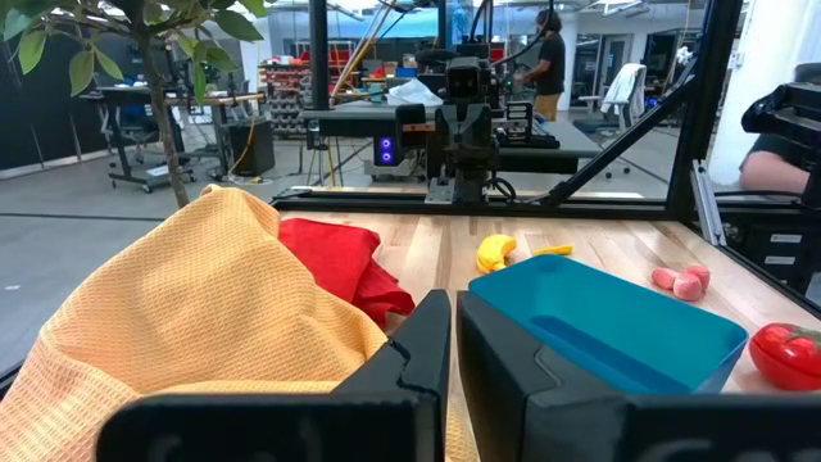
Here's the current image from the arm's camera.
Prompt: how much further forward from the gripper tips to the teal tupperware
No need to be exact.
Response: 19 cm

Prompt: Horizontal and vertical move so the jaws point at the teal tupperware? No need to be exact.
Response: right by 19 cm; down by 15 cm

Prompt: how far do the fingers have to go forward to get to the red tomato
No need to be exact.
Response: 19 cm

